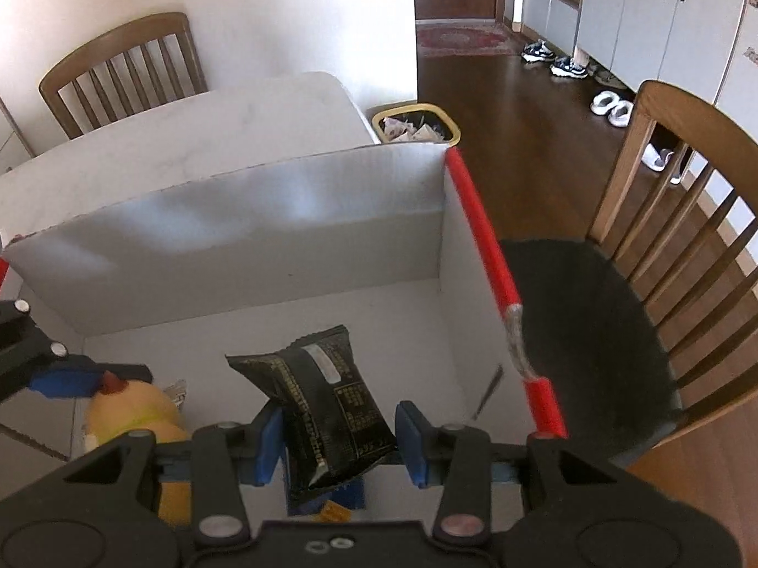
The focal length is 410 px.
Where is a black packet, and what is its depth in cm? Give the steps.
Location: (338, 434)
Edges: (287, 346), (348, 481)
Size in pixels = √((348 - 287)² + (481 - 346)²) = 148 px
Actual size ≈ 5.3 cm
Depth = focal length · actual size / size in pixels = 410 · 5.3 / 148 = 14.7 cm
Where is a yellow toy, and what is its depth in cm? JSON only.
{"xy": [121, 407], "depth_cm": 14.2}
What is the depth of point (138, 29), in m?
0.781
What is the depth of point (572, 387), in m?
0.515
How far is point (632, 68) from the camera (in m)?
1.324
